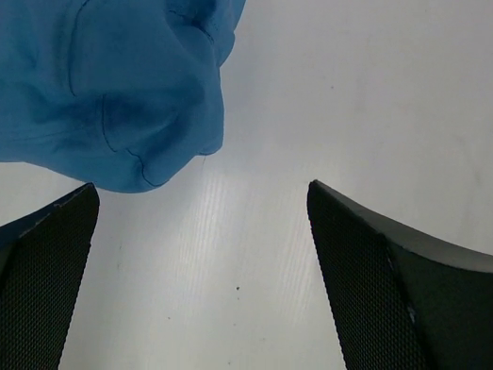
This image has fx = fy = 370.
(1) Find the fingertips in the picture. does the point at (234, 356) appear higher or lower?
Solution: lower
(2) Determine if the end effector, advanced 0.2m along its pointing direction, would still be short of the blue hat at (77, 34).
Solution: nope
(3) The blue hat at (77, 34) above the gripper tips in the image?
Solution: yep
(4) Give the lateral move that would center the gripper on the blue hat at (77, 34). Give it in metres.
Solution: 0.059m left
